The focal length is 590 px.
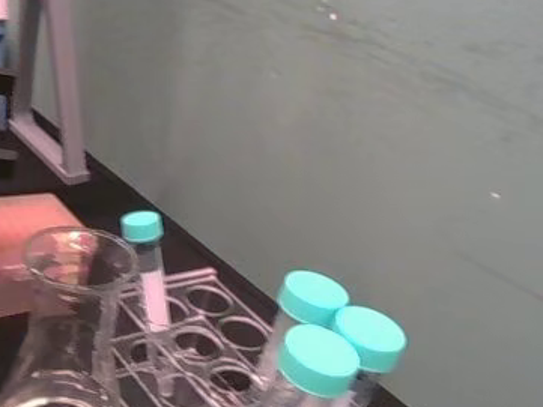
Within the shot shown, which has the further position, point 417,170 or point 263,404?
point 417,170

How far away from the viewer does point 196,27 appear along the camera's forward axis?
3.577 ft

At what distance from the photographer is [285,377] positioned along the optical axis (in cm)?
25.6

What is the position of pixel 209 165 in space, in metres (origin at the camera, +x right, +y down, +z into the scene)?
(-0.118, -0.070, 1.117)

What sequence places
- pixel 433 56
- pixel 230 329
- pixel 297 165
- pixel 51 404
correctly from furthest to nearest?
pixel 297 165 > pixel 433 56 > pixel 230 329 > pixel 51 404

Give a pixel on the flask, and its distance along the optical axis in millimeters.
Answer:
(50, 401), 229 millimeters

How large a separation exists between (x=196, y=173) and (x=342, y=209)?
346 mm

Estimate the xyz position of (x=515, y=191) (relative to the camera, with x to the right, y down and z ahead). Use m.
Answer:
(0.281, -0.013, 0.740)

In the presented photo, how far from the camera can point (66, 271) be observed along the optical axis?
0.234 m

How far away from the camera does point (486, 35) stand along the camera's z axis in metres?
0.745

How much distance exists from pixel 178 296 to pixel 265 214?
65.6 centimetres

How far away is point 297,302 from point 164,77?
0.952m

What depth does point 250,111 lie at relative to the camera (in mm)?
1022

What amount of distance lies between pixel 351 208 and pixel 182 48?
18.44 inches

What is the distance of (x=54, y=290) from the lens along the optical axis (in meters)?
0.203

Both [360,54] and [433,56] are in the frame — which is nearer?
[433,56]

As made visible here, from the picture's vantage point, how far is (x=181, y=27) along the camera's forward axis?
3.677 feet

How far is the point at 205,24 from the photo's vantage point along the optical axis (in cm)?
107.3
